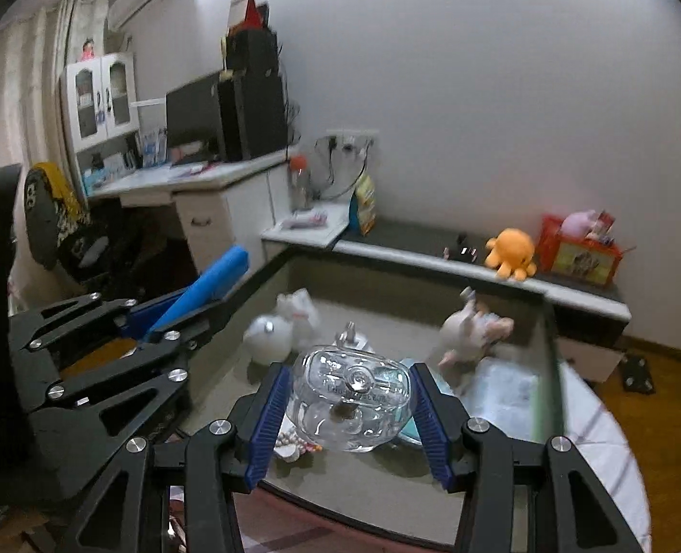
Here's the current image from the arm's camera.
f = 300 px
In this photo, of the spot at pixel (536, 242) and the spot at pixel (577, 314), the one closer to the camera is the spot at pixel (577, 314).
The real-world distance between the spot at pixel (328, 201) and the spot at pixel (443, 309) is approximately 116.1 centimeters.
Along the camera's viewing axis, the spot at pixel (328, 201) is 136.1 centimeters out.
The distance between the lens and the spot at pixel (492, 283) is 25.3 centimeters.
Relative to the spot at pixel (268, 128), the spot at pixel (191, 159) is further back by 25.9 centimeters.
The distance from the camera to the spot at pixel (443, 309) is 27.6 centimeters.
